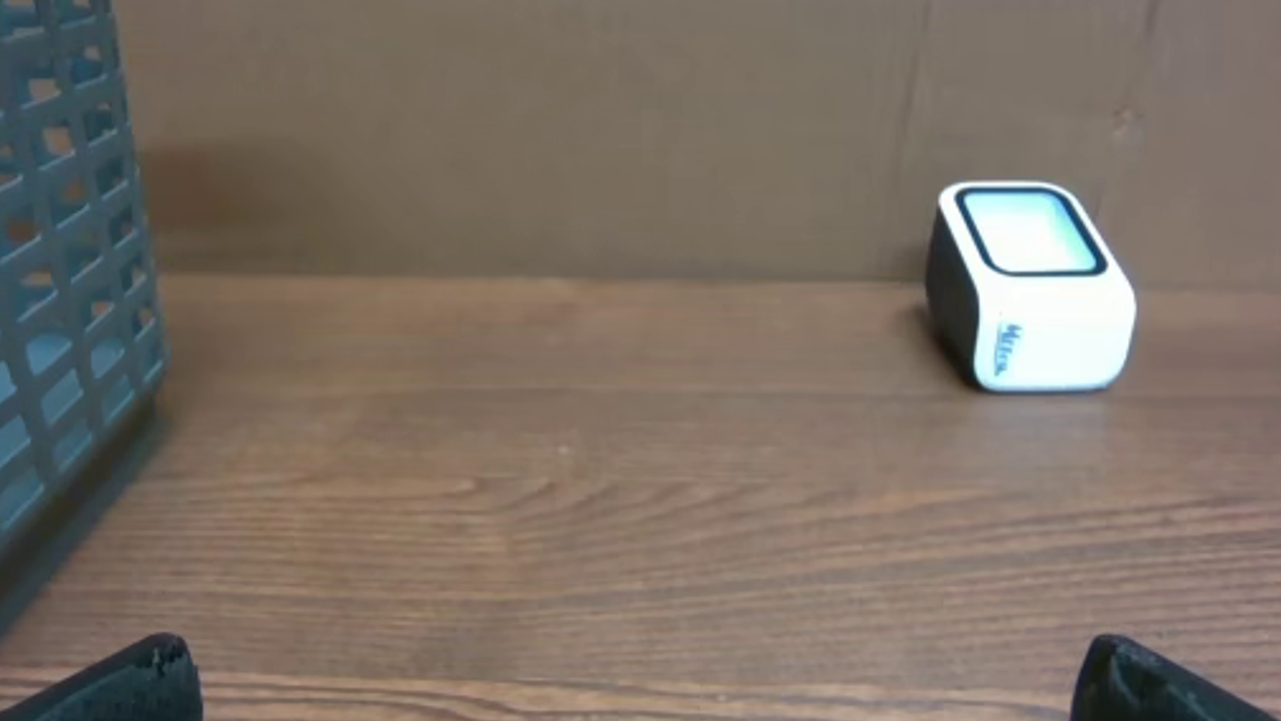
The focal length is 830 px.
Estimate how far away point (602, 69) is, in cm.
56.0
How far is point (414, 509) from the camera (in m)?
0.387
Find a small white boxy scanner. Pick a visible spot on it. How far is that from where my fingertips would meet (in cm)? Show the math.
Where the fingertips would meet: pixel (614, 683), depth ≈ 9.5 cm
Small white boxy scanner: pixel (1033, 300), depth ≈ 45.2 cm
Forward = object depth - fingertip depth = 45.2 - 9.5 = 35.7 cm
Right of the fingertips ≈ 22.7 cm
Down from the fingertips ≈ -8.4 cm
Straight-line distance = √(forward² + right² + down²) = √(35.7² + 22.7² + (-8.4)²) = 43.1 cm
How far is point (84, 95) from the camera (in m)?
0.334
